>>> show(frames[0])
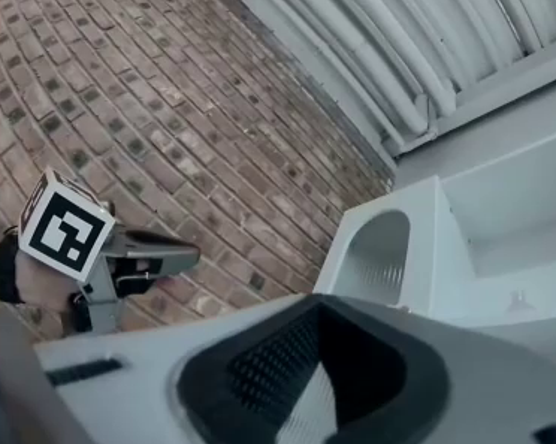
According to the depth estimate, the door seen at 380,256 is six hundred thirty-eight millimetres from the camera.
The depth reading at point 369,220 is five hundred thirty-two millimetres.
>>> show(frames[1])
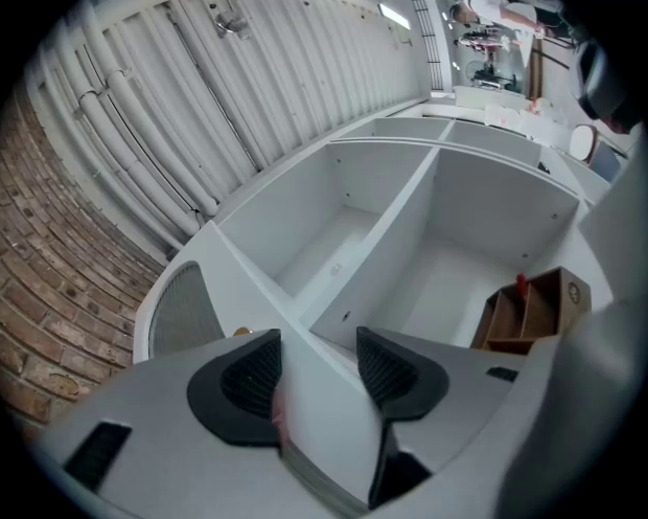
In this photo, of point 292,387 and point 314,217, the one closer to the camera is point 292,387.
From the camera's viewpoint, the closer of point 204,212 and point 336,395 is point 336,395.
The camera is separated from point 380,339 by seventy-six millimetres.
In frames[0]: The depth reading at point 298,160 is seven hundred sixty-six millimetres.
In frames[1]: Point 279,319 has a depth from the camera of one hundred twelve millimetres.
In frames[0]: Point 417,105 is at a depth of nine hundred sixty-two millimetres.
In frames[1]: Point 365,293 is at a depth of one hundred eighty-nine millimetres.
